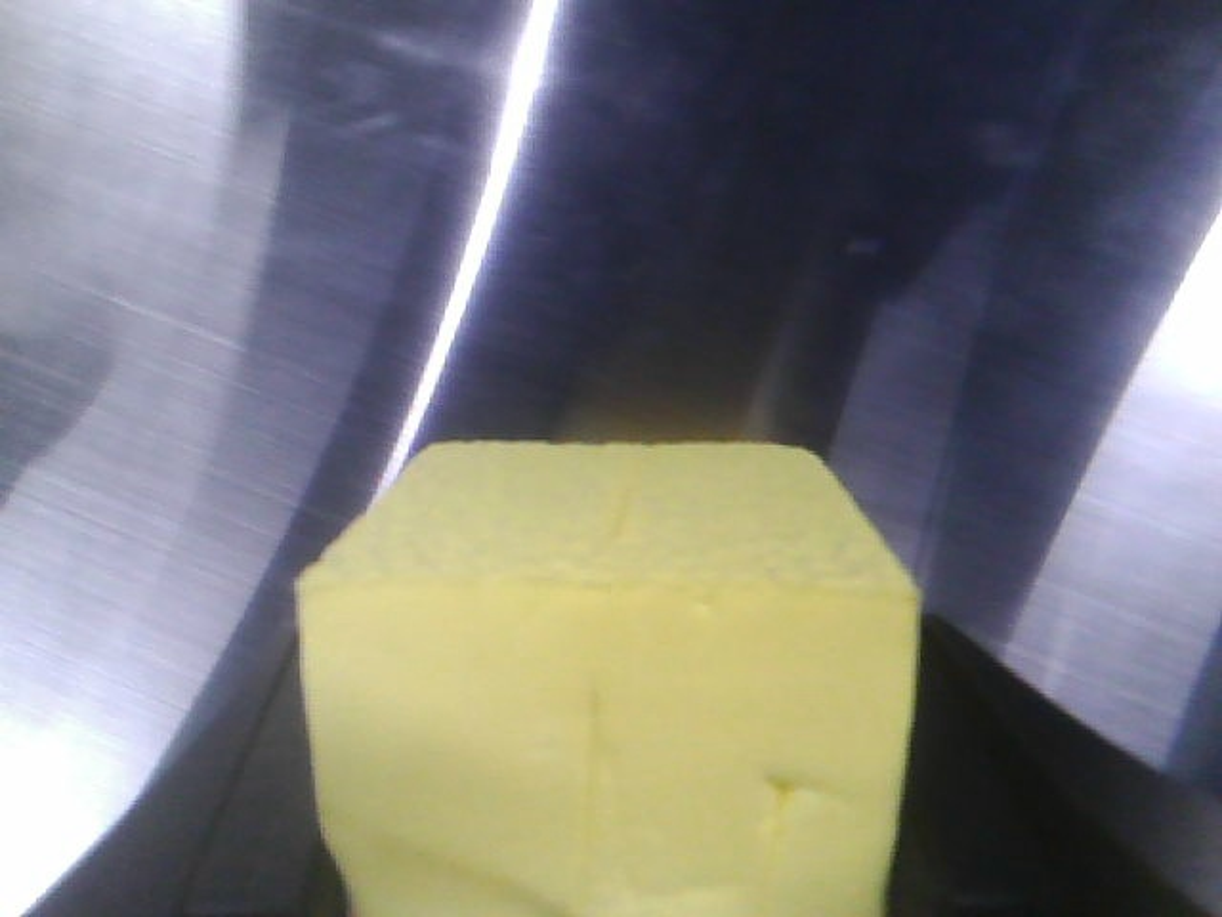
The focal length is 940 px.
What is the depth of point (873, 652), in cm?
7.4
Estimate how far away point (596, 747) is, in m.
0.073
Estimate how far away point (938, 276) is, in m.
0.159
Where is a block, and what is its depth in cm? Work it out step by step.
Position in the image: (611, 669)
Endpoints: (300, 679), (917, 679)
Span in pixels = 917 - 300 = 617 px
Physical span ≈ 4.9 cm
Depth = focal length × physical span / span in pixels = 940 × 4.9 / 617 = 7.5 cm
